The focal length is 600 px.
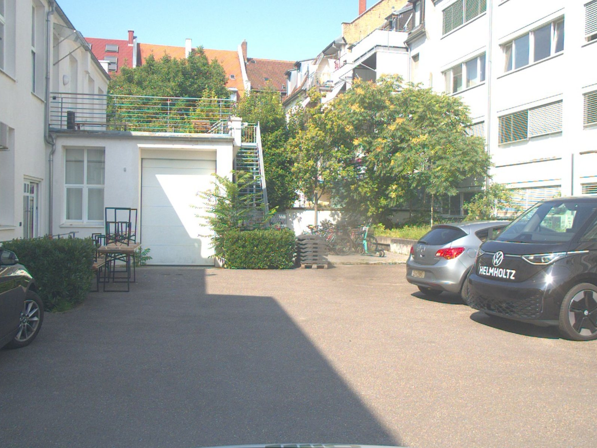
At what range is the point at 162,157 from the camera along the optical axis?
19.6 metres

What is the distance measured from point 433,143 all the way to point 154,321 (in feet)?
62.1

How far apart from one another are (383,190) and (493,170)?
496 cm

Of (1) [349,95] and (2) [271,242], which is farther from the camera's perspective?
(1) [349,95]

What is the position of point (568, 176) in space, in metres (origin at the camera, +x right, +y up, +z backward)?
(10.05, 1.70, -22.71)

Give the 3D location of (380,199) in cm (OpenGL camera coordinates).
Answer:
(369, 104, -2742)

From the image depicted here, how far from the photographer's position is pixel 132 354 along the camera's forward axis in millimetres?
6387

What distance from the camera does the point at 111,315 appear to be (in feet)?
28.7

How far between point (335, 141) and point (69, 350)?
22.3 m

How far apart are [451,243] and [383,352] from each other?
461 centimetres

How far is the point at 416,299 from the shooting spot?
1143 cm

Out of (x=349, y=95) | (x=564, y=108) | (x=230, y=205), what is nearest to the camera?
(x=230, y=205)

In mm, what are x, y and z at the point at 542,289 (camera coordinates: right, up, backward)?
(3179, -807, -7946)

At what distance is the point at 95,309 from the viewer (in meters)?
9.31

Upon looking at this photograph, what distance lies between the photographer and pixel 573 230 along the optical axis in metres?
8.23

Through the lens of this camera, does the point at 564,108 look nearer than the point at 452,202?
Yes

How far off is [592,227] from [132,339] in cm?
616

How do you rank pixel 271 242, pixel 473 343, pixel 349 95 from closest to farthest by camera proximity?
pixel 473 343, pixel 271 242, pixel 349 95

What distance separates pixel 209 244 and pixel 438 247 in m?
10.4

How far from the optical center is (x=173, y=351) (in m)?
6.60

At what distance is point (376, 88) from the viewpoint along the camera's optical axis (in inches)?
1043

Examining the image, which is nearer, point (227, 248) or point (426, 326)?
point (426, 326)

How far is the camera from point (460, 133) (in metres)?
26.7
